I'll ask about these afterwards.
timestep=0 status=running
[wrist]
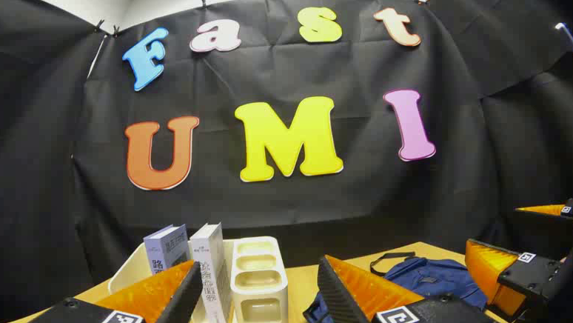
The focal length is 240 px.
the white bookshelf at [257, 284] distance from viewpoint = 36.3 centimetres
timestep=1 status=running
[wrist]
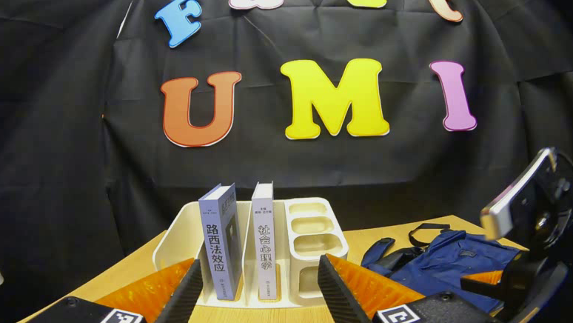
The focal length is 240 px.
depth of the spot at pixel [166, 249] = 36.4 centimetres
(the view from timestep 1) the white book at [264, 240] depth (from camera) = 36.0 centimetres
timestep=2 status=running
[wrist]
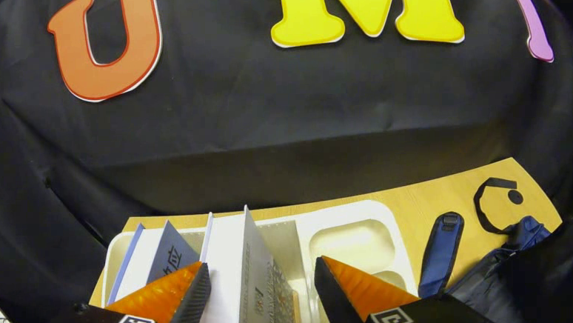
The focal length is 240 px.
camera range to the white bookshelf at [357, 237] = 23.3 centimetres
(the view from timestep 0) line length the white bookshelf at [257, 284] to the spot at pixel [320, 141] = 54.8 centimetres
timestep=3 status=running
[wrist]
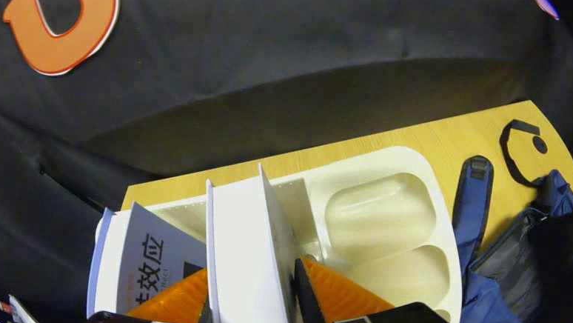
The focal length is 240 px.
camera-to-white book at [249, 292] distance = 9.5 centimetres
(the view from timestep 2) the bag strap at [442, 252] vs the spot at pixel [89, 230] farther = the spot at pixel [89, 230]
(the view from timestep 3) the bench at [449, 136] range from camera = 38.4 centimetres
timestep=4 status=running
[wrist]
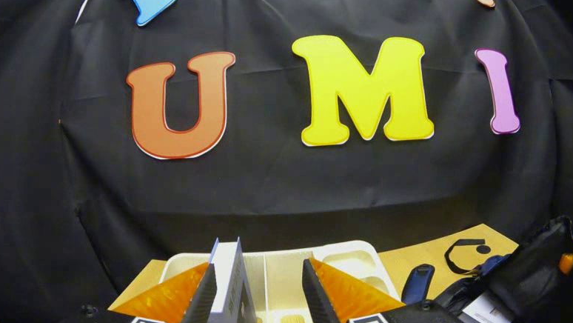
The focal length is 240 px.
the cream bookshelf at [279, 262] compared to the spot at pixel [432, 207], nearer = the cream bookshelf at [279, 262]
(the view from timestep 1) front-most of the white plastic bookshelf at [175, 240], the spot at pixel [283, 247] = the white plastic bookshelf at [175, 240]
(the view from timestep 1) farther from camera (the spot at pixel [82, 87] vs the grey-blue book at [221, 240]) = the spot at pixel [82, 87]
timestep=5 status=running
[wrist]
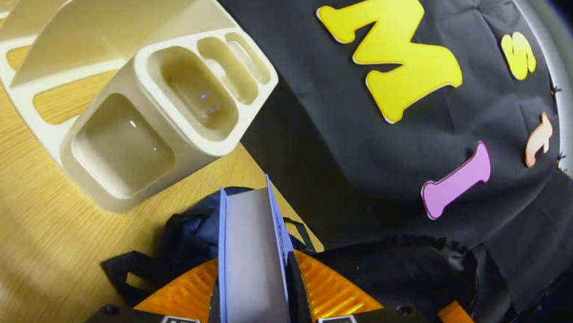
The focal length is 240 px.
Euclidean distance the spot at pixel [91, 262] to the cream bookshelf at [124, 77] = 16.7 centimetres
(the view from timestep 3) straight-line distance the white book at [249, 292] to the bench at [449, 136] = 46.6 centimetres
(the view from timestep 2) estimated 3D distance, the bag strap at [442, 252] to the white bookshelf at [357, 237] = 24.1 centimetres
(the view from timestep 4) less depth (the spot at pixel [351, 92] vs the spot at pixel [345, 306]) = the spot at pixel [345, 306]
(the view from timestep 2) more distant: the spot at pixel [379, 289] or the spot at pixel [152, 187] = the spot at pixel [152, 187]
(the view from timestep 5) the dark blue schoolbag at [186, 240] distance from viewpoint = 20.5 centimetres
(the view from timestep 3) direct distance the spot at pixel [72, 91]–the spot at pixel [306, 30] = 40.4 centimetres
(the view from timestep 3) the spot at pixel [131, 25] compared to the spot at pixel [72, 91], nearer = the spot at pixel [131, 25]
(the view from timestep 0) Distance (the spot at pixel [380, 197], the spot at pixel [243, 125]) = 54.0 centimetres
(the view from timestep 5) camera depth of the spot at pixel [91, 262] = 12.5 centimetres
